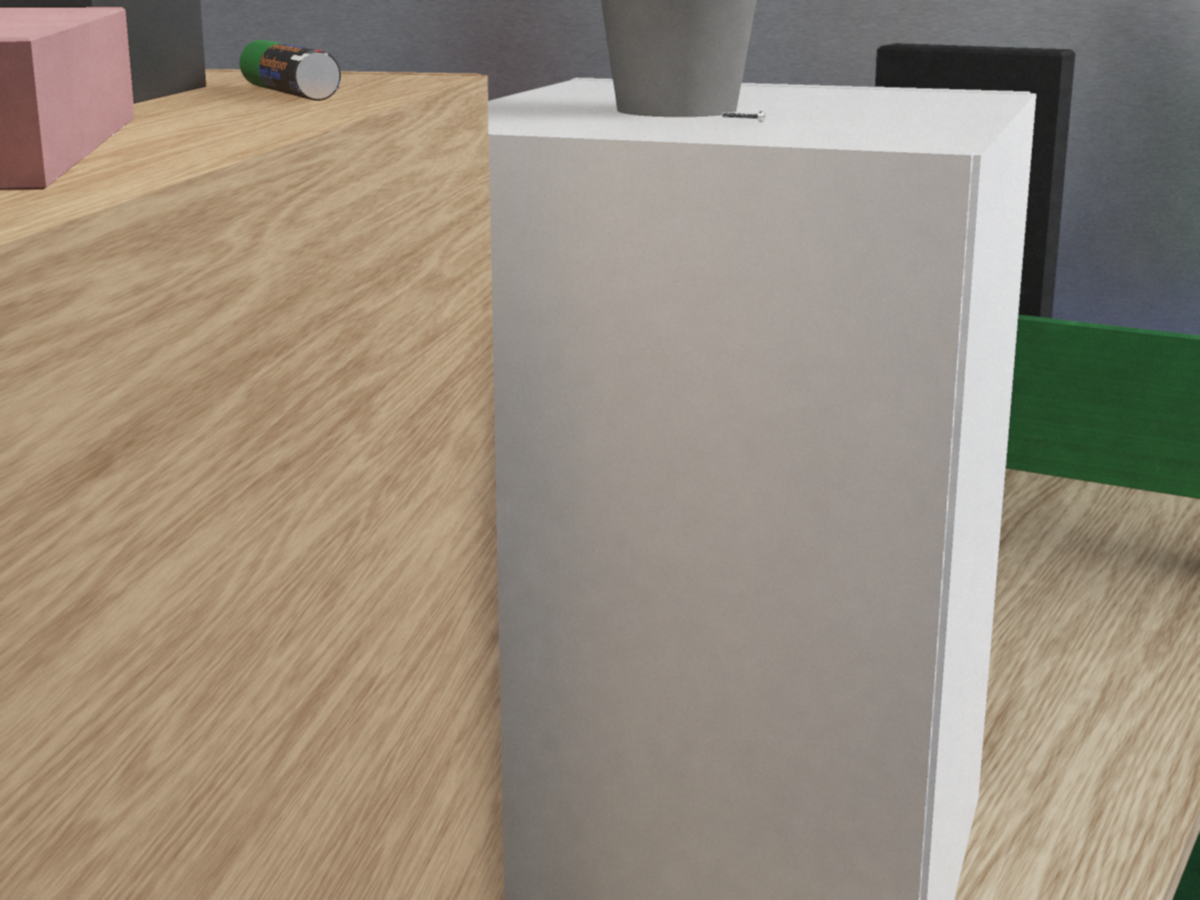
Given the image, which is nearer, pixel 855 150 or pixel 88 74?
pixel 88 74

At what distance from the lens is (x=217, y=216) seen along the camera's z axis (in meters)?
0.430

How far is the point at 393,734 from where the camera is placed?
0.617m

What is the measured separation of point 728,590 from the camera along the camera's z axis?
2.596 feet

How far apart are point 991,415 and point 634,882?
318mm

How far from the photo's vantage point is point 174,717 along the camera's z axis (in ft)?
1.382

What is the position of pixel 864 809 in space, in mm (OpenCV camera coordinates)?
(131, 178, 802)

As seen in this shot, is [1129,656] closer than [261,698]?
No

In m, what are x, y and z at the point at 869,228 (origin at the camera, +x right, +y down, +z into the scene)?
(0.120, -0.098, 0.717)

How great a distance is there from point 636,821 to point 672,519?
0.172 m

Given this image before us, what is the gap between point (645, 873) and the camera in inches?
33.68

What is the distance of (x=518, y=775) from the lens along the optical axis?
0.864 meters

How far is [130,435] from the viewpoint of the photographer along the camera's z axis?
0.388 meters

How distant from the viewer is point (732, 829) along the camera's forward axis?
32.68 inches

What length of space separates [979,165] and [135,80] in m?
0.351

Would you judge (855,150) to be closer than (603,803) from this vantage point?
Yes

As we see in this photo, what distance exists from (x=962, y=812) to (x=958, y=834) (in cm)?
1.7

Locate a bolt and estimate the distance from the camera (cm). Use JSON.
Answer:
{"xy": [745, 116], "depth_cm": 81.4}
